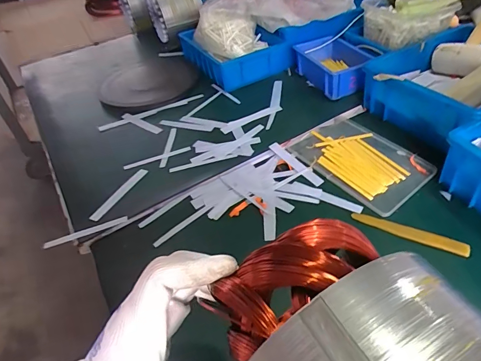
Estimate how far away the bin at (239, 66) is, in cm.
72.0
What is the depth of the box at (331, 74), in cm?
65.9
